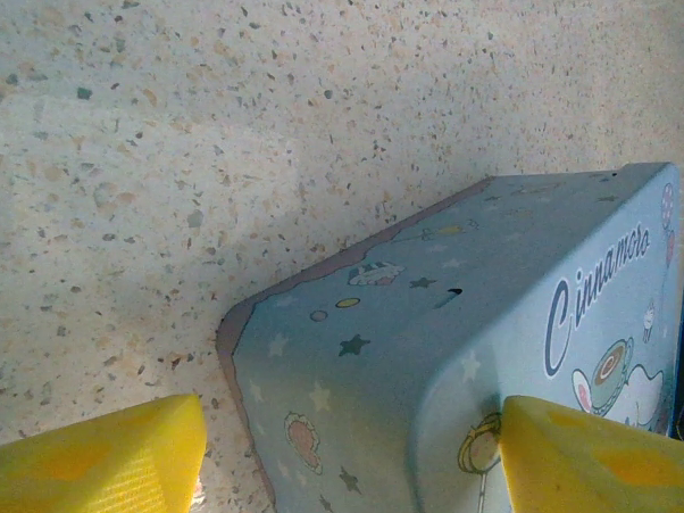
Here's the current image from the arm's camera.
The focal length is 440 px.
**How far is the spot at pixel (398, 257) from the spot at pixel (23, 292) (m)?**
About 0.096m

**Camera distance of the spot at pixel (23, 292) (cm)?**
About 9.7cm

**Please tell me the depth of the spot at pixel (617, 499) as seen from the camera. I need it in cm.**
About 5.6cm

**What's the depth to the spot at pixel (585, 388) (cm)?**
About 12.4cm

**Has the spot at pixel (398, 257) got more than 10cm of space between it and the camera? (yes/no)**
Yes

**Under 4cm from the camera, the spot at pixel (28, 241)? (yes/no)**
No

